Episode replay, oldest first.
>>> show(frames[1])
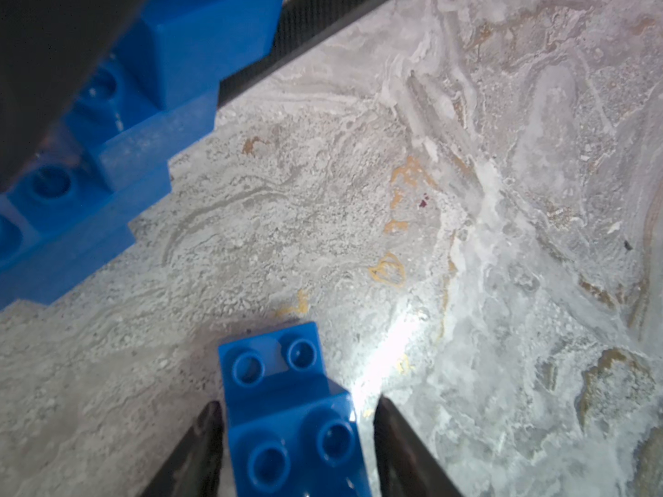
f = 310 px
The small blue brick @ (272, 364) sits 94 millimetres from the camera.
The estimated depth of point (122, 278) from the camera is 102 millimetres.
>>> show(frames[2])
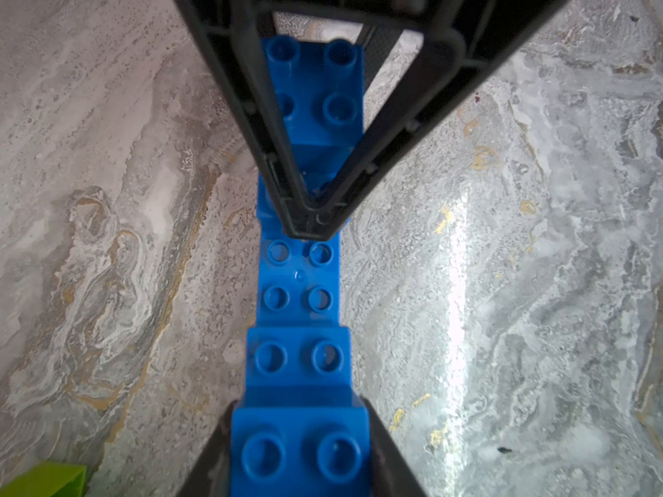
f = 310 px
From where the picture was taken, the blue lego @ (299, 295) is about 114 millimetres away.
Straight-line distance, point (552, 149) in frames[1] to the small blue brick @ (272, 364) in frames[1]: 183 millimetres.
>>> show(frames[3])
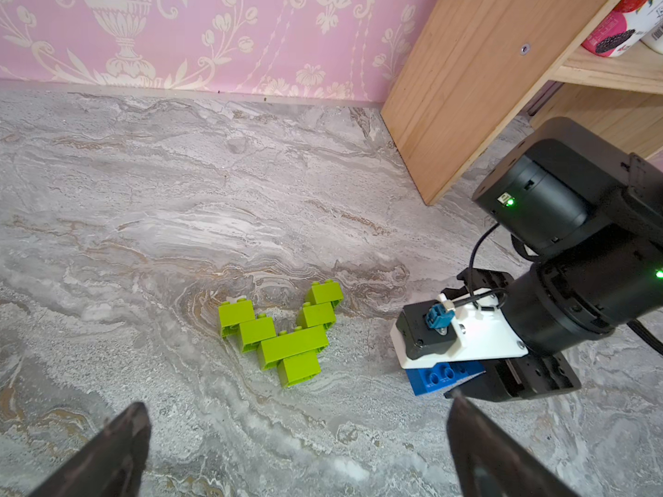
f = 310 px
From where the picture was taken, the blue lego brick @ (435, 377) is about 292 millimetres away.
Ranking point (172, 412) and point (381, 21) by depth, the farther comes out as point (381, 21).
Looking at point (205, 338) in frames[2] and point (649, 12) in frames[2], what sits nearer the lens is point (205, 338) in frames[2].
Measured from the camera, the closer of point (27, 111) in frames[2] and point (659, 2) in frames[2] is point (27, 111) in frames[2].
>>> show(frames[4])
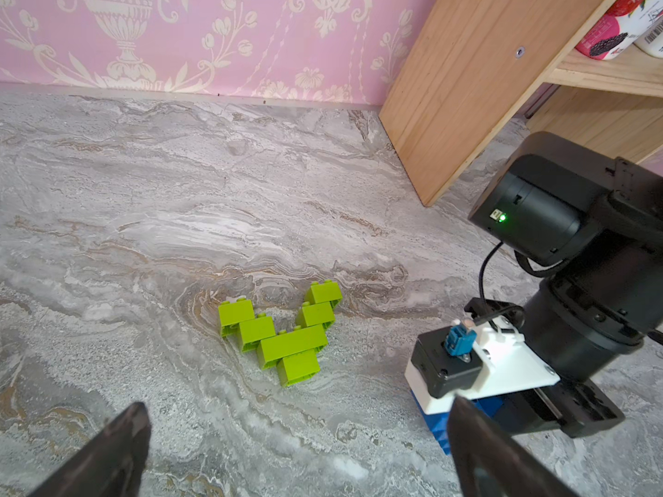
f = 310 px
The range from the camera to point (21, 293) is 263 millimetres.
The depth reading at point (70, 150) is 348 millimetres.
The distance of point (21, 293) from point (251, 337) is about 216 millimetres.
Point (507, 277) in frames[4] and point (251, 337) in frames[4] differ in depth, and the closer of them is point (251, 337) in frames[4].
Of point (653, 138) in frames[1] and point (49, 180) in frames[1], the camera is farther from point (653, 138) in frames[1].
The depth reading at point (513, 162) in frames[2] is 188 millimetres.
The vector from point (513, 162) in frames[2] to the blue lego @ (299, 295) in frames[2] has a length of 149 millimetres.
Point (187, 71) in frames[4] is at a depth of 457 millimetres.
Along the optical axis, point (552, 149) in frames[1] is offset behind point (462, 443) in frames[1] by 47 millimetres.
